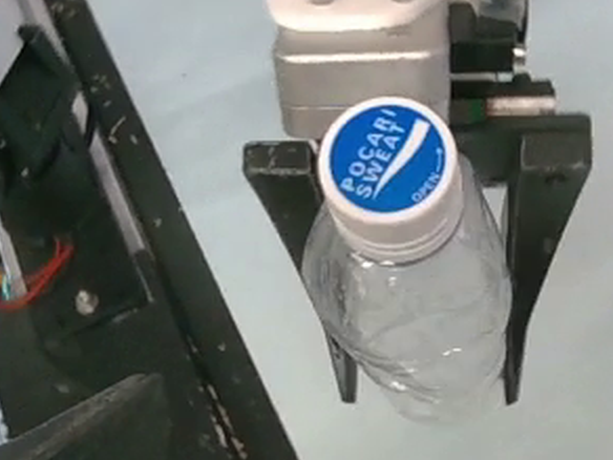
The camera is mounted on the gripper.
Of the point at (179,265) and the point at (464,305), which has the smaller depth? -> point at (464,305)
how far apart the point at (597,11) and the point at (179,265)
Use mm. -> 369
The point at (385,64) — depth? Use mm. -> 189
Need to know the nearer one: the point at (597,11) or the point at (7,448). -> point at (7,448)
